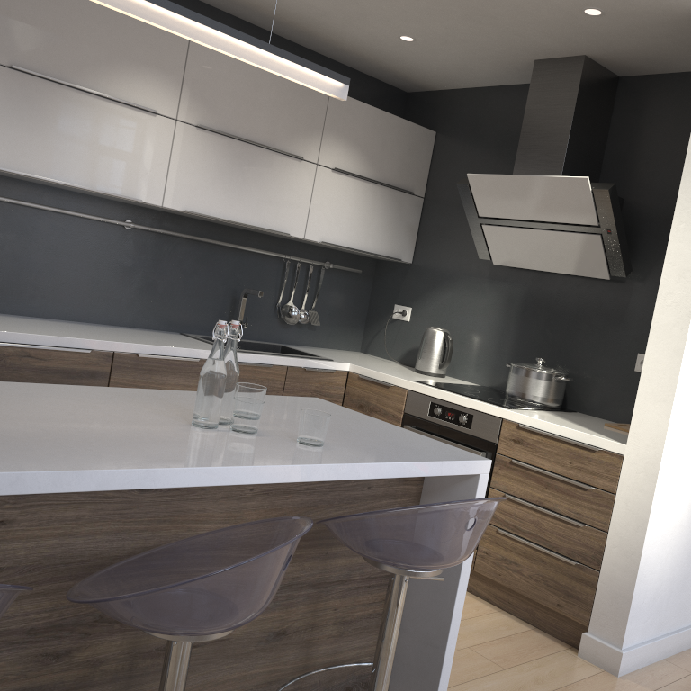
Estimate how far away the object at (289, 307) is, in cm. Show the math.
Endpoints: (299, 261), (289, 325)
Actual span ≈ 37.2 cm
Apparent span = √((299 - 289)² + (325 - 261)²) = 65 px
Focal length ≈ 800 px
Distance from the camera = focal length · actual span / apparent span = 800 · 37.2 / 65 = 457.8 cm
